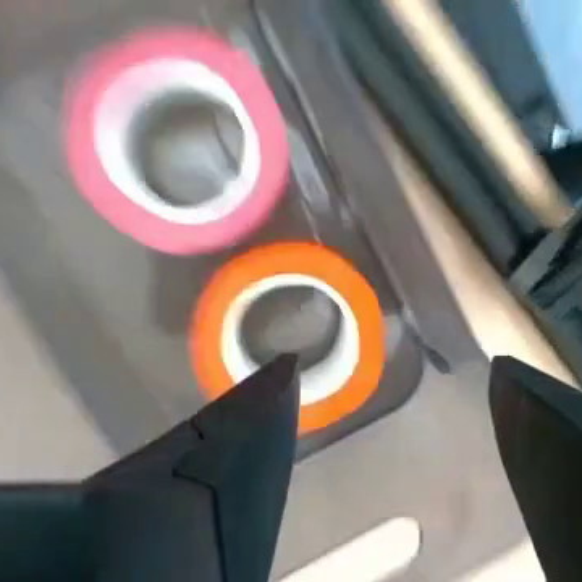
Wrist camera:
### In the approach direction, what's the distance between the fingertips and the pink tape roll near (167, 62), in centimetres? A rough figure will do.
7

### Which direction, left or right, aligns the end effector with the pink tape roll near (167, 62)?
left

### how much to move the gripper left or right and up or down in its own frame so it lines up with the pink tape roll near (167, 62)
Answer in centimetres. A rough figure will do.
left by 7 and up by 6

